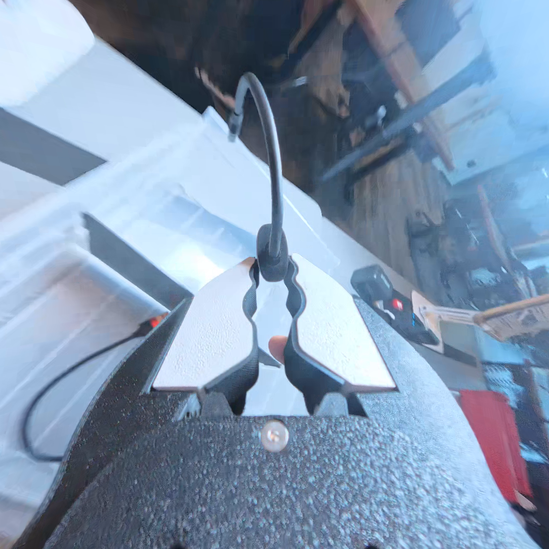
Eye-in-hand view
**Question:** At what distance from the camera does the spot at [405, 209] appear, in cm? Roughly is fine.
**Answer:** 305cm

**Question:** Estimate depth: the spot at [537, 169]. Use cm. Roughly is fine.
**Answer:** 382cm

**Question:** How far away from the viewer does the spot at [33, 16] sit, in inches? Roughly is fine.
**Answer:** 9in

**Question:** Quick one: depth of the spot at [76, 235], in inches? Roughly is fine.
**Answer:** 6in

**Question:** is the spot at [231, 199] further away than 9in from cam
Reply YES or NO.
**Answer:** YES

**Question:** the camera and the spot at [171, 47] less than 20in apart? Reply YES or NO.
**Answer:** NO

